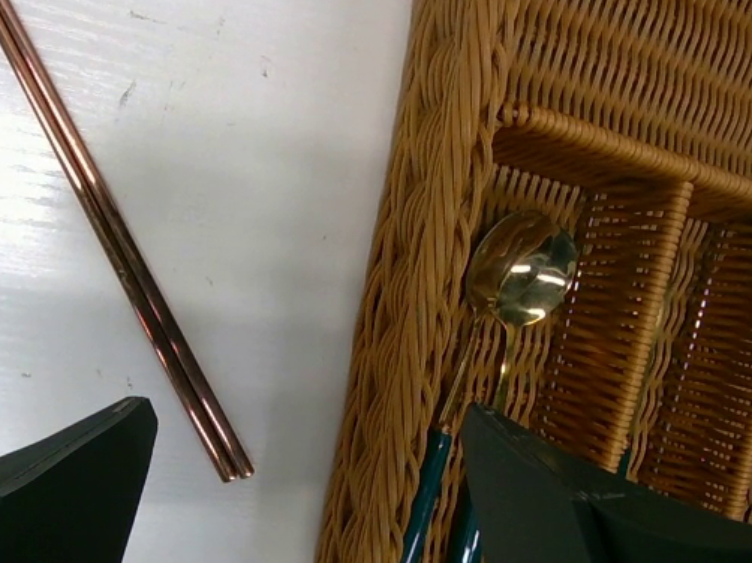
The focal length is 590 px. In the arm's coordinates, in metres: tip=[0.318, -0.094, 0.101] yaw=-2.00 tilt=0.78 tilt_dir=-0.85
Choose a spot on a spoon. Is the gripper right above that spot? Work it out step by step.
Spoon: pixel (522, 268)
Spot straight below the gripper: (226, 350)
Error right in the image ≈ 0.112 m
Error up in the image ≈ 0.032 m
Image right, in the arm's axes = (cos(yaw), sin(yaw)) = (cos(-2.00), sin(-2.00)) = (-0.416, -0.909)
Image up, in the arm's axes = (-sin(yaw), cos(yaw)) = (0.909, -0.416)
Move = error right * image right + error up * image up = 0.112 * (-0.416, -0.909) + 0.032 * (0.909, -0.416) = (-0.018, -0.115) m
New position = tip + move = (0.318, -0.094) + (-0.018, -0.115) = (0.300, -0.209) m
Distance to move = sqrt((-0.018)^2 + (-0.115)^2) = 0.116 m
Lined up (within 0.02 m)? 0.116 >= 0.02, so no
